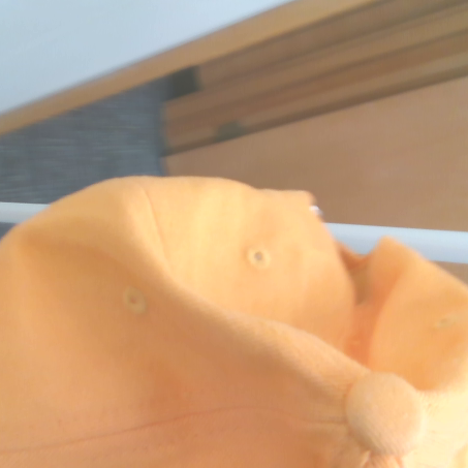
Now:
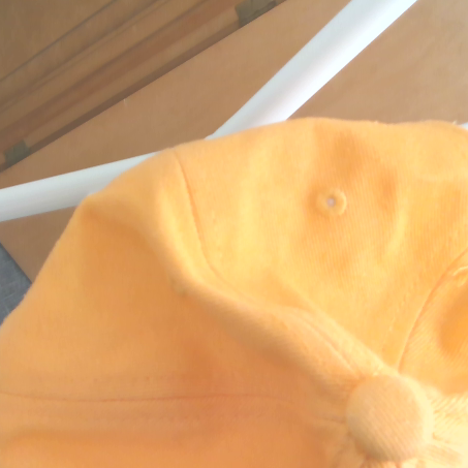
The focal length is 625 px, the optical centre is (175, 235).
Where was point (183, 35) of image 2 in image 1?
[456, 52]
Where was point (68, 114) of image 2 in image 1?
[297, 104]
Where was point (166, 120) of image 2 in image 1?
[409, 136]
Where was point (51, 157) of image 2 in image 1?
[266, 143]
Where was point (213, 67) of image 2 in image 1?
out of view
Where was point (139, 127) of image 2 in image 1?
[375, 136]
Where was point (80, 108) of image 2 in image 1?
[312, 102]
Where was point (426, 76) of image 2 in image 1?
out of view
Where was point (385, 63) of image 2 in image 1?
out of view
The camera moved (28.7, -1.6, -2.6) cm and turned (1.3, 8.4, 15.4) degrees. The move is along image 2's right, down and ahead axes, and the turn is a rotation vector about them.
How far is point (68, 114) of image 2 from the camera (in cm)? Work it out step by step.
Same point in image 1: (297, 104)
Lens distortion: small
With the camera's turn undone = (297, 104) rotated by (-1.3, -8.4, -15.4) degrees = (168, 105)
Parallax in x = 168 - 68 = 100 px
Pixels from centre = 168 - 175 = -7 px
Depth = (focal length × move right - pixels from centre × move ahead) / parallax = (625 × 28.7 - (-7) × (-2.6)) / 100 = (17937.5 - 18.2) / 100 = 17919.3 / 100 = 179.2 cm
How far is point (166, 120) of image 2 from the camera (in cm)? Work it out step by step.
Same point in image 1: (409, 136)
Lens distortion: small
With the camera's turn undone = (409, 136) rotated by (-1.3, -8.4, -15.4) degrees = (279, 110)
Parallax in x = 279 - 166 = 113 px
Pixels from centre = 279 - 175 = 104 px
Depth = (focal length × move right - pixels from centre × move ahead) / parallax = (625 × 28.7 - 104 × (-2.6)) / 113 = (17937.5 - (-270.4)) / 113 = 18207.9 / 113 = 161.1 cm
